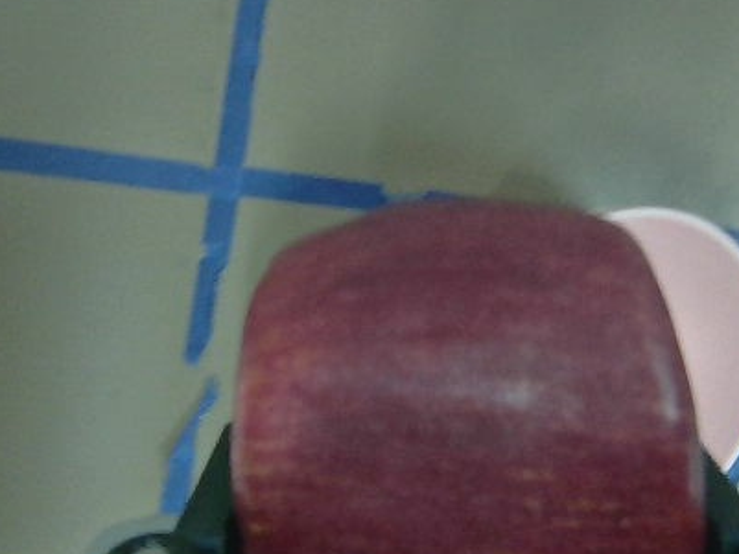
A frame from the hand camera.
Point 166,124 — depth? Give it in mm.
Its depth is about 275 mm.
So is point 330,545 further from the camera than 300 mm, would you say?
nope
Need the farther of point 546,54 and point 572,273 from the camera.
Point 546,54 is further.
